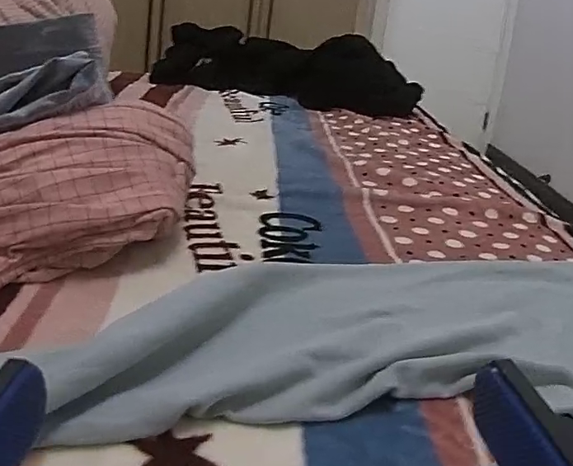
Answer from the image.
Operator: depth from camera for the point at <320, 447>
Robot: 27.0 cm
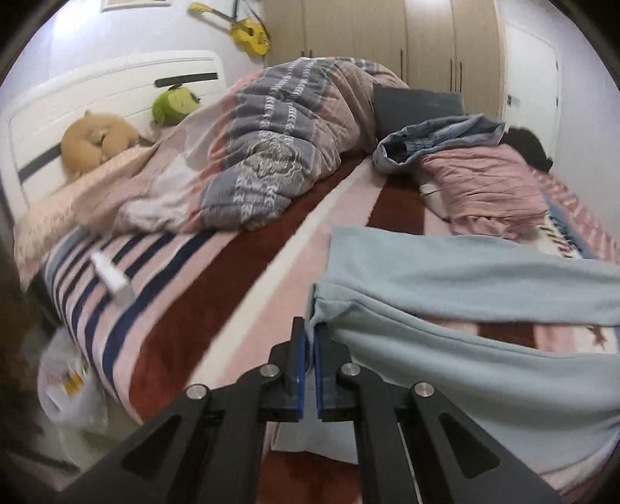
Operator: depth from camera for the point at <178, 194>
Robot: 34.2 cm
